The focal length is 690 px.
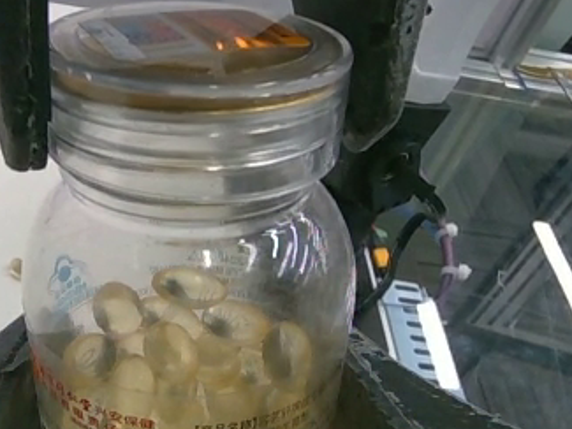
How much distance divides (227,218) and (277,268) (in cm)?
1.1

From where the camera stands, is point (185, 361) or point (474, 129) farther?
point (474, 129)

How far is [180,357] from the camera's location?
0.286 feet

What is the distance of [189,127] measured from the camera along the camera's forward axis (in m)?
0.07

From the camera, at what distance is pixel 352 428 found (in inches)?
4.11

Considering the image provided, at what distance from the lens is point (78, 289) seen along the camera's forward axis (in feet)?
0.29

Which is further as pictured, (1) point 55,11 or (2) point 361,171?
(1) point 55,11

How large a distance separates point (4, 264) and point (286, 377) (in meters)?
0.34

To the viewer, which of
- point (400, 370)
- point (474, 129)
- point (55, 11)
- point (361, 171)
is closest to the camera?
point (400, 370)

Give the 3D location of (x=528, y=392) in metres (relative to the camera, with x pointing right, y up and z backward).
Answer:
(0.151, -0.113, -0.452)

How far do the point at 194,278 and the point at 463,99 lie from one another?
2.107 feet

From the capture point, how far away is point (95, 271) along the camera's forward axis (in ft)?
0.28

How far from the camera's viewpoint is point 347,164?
385mm

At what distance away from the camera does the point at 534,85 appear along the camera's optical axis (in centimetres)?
74.2

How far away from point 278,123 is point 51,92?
26mm

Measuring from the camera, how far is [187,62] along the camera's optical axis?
0.08 metres

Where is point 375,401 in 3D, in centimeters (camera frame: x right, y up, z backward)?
(1.2, -2.5, -9.4)

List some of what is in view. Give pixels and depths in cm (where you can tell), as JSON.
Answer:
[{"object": "clear bottle", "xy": [190, 391]}, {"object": "gold cap", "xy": [201, 53], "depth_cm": 8.3}]
